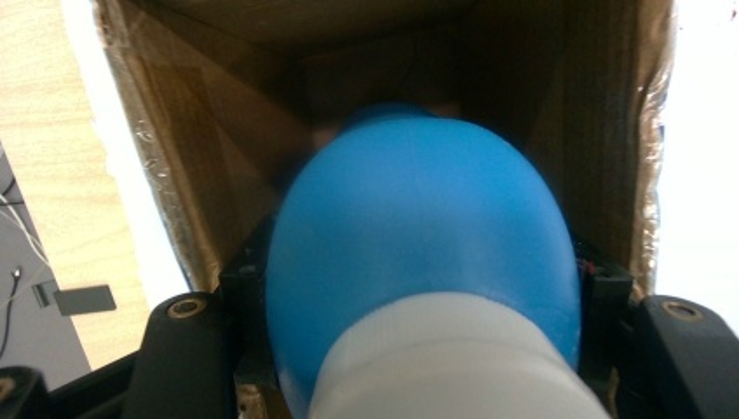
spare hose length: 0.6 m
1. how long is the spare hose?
0.6 m
2. how much deeper in the frame is pixel column 515, row 117 than pixel column 250, row 329
Report lengths in inches. Tell me briefly.
by 2.7 inches
3. nearer the camera? pixel column 203, row 156 or the blue bottle at column 419, row 254
Tell me briefly.
the blue bottle at column 419, row 254
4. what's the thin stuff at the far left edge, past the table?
Those are cables, in front of a grey background.
5. what's the real distance the blue bottle at column 419, row 254 to pixel column 600, row 170
Report lengths in inches. Tell me briefly.
My estimate is 2.4 inches.
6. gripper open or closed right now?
Closed around an object
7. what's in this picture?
A black gripper holds a rounded blue object with a whitish top over an open cardboard box on a table.
8. Camera-to-pixel column 600, row 170 range? Report lengths in inches. Tell me briefly.
The depth is 3.7 inches.
